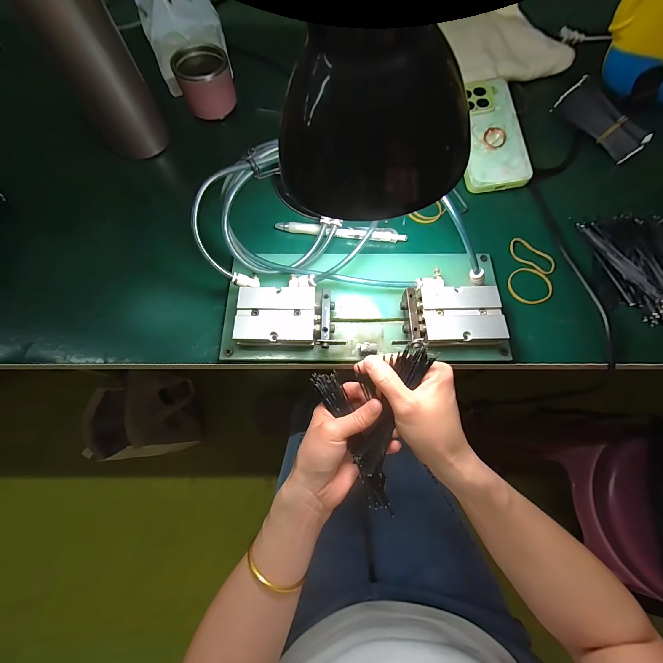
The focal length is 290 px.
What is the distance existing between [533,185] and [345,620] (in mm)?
570

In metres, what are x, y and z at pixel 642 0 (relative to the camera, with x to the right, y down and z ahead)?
(0.357, -0.380, 0.336)

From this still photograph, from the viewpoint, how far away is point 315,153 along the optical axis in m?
0.157

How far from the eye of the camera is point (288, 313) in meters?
0.277

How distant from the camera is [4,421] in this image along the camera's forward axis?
1.056 m

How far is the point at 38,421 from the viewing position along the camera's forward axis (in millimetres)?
1151

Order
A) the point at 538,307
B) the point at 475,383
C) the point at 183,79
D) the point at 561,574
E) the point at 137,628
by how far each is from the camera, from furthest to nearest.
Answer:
the point at 137,628
the point at 475,383
the point at 183,79
the point at 538,307
the point at 561,574

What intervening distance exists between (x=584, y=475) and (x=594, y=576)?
1.379 feet

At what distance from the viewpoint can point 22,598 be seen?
0.922 meters

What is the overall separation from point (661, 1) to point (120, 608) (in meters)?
1.860

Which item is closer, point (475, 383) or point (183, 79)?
point (183, 79)

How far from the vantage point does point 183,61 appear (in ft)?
1.207

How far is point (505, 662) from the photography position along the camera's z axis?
322 millimetres

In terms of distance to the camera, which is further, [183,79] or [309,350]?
[183,79]

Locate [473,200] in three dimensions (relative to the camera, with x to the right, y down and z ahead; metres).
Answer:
(0.173, -0.160, 0.358)

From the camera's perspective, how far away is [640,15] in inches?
13.58

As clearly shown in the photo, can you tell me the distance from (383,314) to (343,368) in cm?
7.0

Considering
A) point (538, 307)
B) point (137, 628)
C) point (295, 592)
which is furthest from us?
point (137, 628)

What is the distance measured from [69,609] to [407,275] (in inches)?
58.71

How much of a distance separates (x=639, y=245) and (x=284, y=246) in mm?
389

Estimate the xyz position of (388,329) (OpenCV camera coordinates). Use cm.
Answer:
(5.6, -0.2, 28.9)

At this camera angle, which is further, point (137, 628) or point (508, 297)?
point (137, 628)

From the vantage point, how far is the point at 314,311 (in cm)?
27.9
